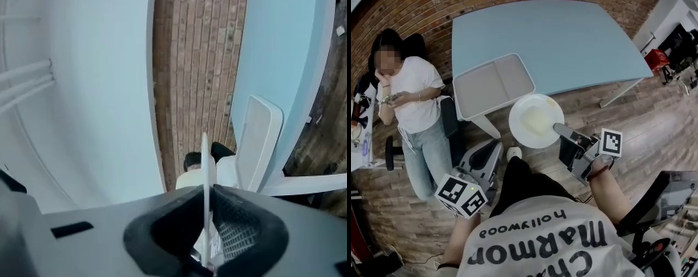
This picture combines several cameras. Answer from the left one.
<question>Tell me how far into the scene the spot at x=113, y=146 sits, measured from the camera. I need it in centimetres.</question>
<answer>The depth is 153.5 cm.</answer>
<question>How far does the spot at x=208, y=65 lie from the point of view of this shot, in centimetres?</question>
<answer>Depth: 85.5 cm.</answer>
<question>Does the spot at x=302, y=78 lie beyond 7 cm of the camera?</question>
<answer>Yes.</answer>
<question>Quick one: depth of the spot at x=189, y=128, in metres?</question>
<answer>Depth: 1.237 m.</answer>
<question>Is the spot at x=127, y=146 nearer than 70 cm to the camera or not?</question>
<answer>No.</answer>
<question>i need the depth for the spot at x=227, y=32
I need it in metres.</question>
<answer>It's about 0.667 m away.</answer>
